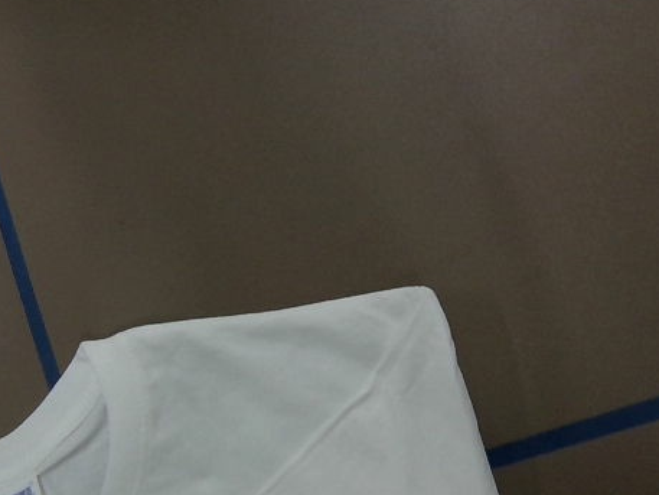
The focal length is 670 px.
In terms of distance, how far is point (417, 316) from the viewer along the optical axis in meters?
0.338

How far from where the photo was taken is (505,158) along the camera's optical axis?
340 mm

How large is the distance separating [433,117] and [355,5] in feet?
0.248

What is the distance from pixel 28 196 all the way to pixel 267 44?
6.81 inches

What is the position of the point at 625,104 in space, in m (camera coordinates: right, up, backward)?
(0.141, 0.068, -0.329)

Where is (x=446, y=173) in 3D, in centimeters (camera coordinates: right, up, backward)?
(5.9, 3.7, -34.5)

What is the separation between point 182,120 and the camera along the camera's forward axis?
1.247 feet

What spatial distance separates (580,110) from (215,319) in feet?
0.706

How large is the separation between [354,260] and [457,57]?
0.117 metres

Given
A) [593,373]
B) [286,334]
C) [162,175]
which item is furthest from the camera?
[162,175]

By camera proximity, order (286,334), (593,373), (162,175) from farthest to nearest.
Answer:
(162,175) > (286,334) > (593,373)

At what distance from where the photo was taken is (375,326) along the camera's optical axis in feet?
1.124

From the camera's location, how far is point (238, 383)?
0.358 m

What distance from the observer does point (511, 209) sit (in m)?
0.337

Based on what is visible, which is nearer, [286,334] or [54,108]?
[286,334]

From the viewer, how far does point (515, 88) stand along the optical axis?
341mm

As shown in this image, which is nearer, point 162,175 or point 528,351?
point 528,351

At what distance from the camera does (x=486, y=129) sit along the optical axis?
0.342 meters

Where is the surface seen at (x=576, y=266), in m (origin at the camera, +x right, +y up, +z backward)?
(0.118, -0.009, -0.329)

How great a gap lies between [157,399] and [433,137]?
0.678 ft

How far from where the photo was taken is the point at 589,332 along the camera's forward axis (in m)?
0.326

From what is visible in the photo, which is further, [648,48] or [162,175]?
[162,175]

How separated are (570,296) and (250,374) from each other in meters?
0.167
